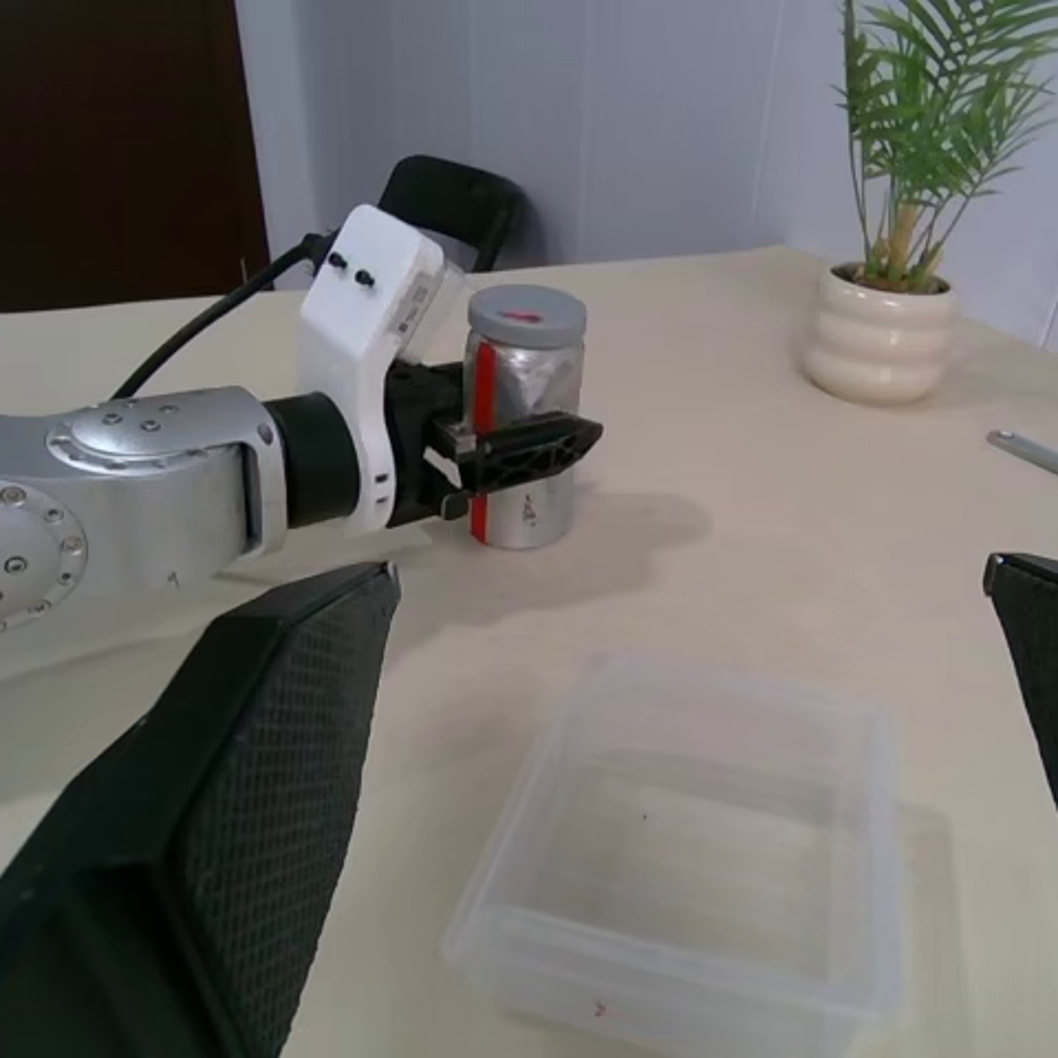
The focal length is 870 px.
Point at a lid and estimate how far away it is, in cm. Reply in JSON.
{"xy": [538, 318], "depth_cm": 33.9}
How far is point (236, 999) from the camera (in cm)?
6.2
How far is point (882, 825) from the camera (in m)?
0.262
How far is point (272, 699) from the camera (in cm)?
6.8
